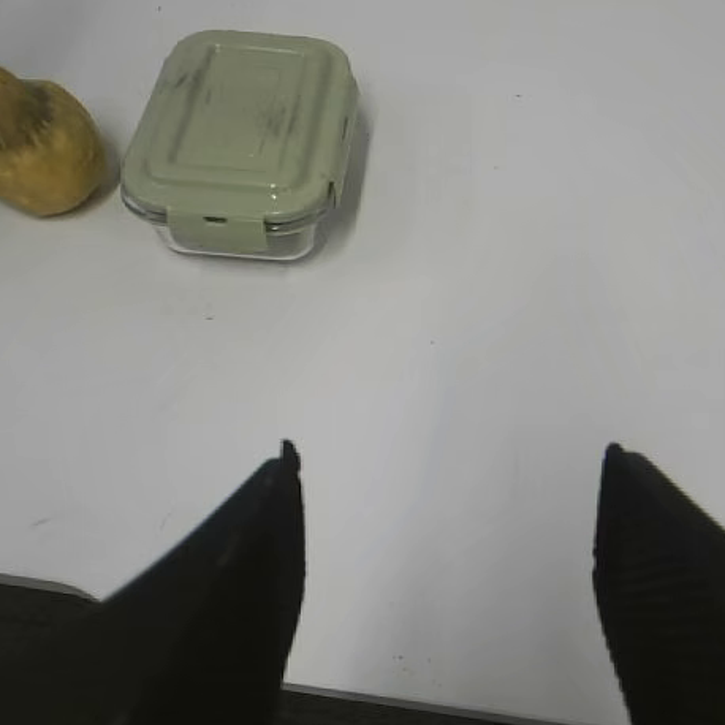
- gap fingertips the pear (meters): 0.361
